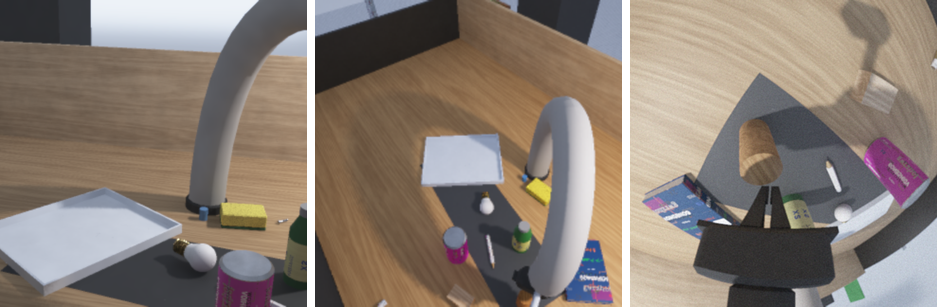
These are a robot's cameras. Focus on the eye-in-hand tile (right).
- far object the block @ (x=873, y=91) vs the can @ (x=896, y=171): the can
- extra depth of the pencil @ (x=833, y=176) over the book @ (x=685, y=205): 5.3 cm
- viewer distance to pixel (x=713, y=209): 21.3 cm
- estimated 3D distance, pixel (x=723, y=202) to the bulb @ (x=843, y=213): 26.2 cm
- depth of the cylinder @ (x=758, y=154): 10.9 cm
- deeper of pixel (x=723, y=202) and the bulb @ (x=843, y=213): the bulb @ (x=843, y=213)
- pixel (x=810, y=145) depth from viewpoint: 20.2 cm
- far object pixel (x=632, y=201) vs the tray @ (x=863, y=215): the tray @ (x=863, y=215)
